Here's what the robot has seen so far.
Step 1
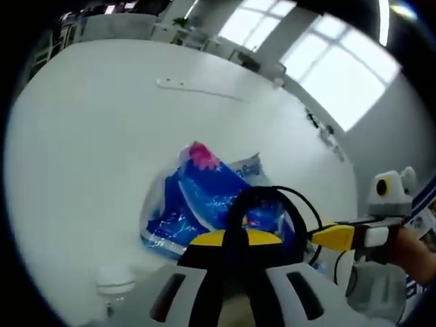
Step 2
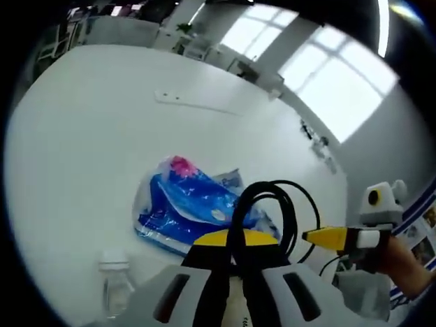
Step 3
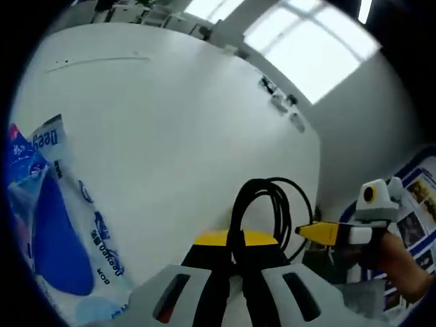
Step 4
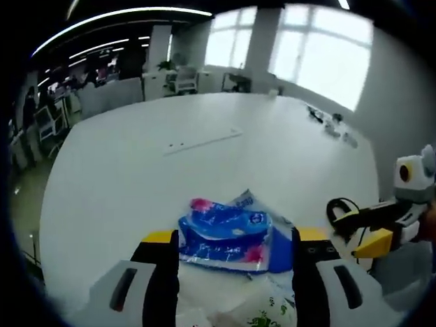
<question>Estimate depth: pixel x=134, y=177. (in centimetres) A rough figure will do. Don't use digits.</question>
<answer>thirty centimetres</answer>
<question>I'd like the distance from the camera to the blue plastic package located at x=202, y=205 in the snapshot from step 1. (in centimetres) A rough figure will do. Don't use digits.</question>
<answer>twelve centimetres</answer>
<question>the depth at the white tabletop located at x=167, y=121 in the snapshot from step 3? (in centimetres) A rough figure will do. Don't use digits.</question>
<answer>twenty-one centimetres</answer>
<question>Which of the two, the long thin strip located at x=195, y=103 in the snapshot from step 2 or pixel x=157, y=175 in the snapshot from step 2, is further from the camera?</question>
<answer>the long thin strip located at x=195, y=103 in the snapshot from step 2</answer>
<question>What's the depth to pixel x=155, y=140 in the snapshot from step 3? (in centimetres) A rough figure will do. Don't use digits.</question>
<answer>eighteen centimetres</answer>
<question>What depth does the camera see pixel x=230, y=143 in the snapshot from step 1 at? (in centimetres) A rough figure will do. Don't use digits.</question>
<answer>twenty-four centimetres</answer>
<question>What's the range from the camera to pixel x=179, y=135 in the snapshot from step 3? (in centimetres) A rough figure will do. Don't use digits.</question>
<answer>twenty centimetres</answer>
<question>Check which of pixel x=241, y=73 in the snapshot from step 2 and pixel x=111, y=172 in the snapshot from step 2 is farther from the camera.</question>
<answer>pixel x=241, y=73 in the snapshot from step 2</answer>
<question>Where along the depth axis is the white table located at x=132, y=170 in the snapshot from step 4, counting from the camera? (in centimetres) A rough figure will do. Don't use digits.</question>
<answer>thirty-two centimetres</answer>
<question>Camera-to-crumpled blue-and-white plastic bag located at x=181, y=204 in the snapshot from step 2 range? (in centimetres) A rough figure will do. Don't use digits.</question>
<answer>fifteen centimetres</answer>
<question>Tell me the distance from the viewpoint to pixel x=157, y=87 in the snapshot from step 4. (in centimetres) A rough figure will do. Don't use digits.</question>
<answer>two hundred fifty-one centimetres</answer>
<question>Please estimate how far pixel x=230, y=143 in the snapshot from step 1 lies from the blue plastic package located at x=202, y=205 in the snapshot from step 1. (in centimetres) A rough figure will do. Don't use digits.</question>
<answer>fourteen centimetres</answer>
